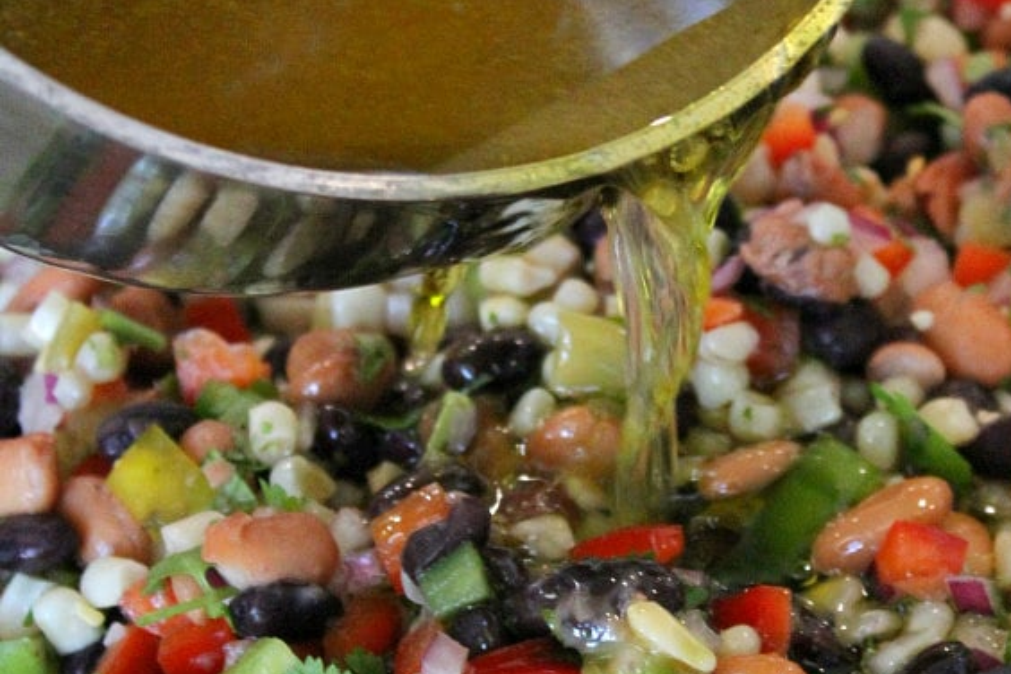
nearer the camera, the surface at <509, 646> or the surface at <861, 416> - The surface at <509, 646>.
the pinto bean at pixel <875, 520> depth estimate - 37 cm.
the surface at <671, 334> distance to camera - 38 cm.
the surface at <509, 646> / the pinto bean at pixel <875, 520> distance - 5 cm.
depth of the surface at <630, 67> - 35 cm.
